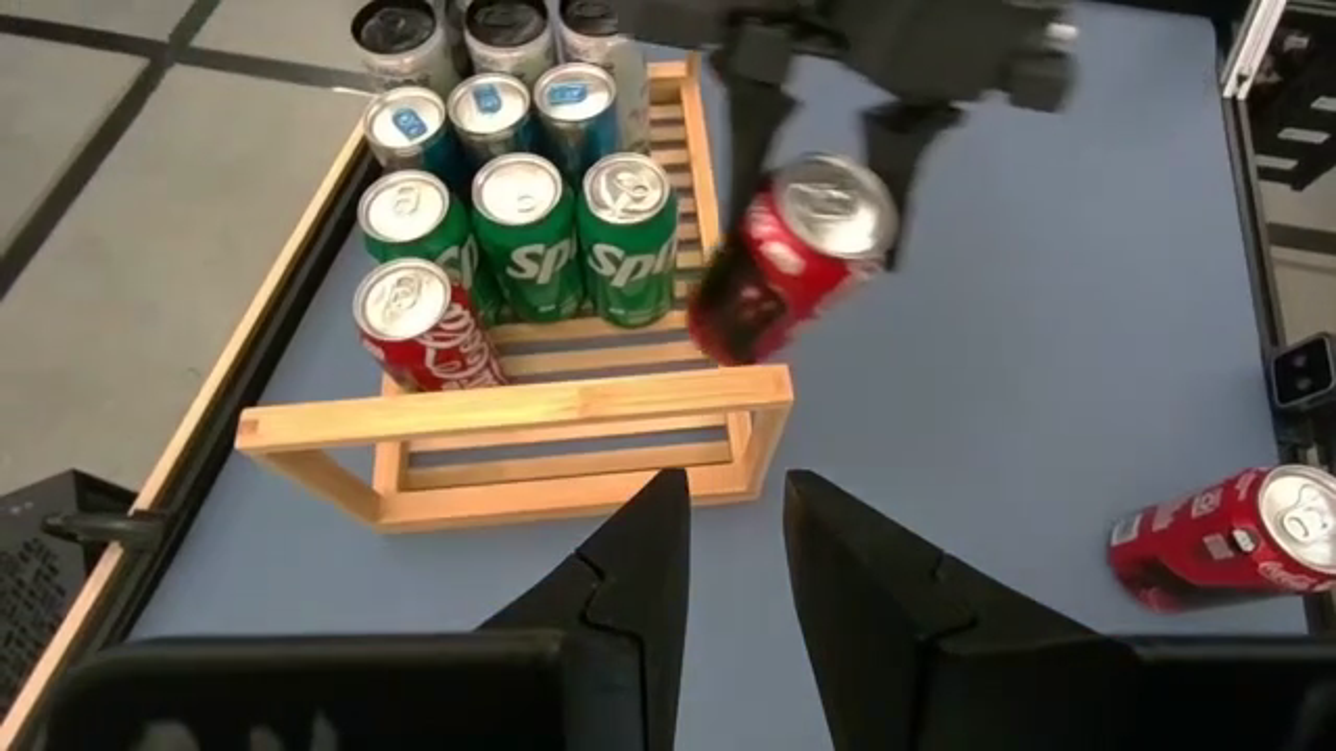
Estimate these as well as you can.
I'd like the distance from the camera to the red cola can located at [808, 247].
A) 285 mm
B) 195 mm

A) 285 mm

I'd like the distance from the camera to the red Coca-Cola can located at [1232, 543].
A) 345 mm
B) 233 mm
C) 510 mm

A) 345 mm

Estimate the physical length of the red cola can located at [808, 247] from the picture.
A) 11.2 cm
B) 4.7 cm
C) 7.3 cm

A) 11.2 cm

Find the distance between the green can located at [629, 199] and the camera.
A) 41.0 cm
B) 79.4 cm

A) 41.0 cm

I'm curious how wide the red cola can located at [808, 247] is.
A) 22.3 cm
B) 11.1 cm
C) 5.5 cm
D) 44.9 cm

C) 5.5 cm

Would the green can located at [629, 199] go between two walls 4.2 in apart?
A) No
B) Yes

B) Yes

